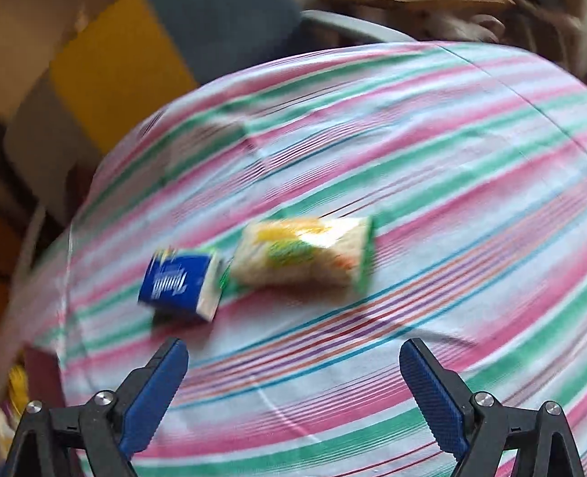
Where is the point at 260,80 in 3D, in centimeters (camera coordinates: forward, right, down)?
(32.9, -4.4, -21.3)

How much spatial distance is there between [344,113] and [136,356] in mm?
328

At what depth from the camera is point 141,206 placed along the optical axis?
1.077 ft

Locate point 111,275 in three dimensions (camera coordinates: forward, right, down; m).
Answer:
(0.284, -0.221, 0.041)

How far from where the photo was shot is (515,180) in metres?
0.177

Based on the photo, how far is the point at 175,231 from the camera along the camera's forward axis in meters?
0.278

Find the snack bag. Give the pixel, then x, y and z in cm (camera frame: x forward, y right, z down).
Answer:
(302, 254), at (18.2, 0.6, 1.0)

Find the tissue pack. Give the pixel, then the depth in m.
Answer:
(181, 284), 0.205 m

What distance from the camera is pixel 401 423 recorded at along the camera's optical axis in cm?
12.5

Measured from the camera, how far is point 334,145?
26.1cm

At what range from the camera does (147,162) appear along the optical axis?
0.329 m

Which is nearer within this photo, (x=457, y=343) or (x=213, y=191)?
(x=457, y=343)

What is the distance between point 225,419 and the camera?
0.524 feet

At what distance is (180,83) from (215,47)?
0.151 m

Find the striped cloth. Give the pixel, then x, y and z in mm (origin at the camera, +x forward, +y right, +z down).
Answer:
(454,197), at (191, 125, -34)

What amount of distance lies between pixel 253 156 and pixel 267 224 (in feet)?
0.383

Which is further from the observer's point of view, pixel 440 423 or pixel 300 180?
pixel 300 180

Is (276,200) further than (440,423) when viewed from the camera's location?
Yes

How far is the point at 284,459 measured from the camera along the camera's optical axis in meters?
0.134

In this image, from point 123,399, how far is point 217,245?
0.621 ft
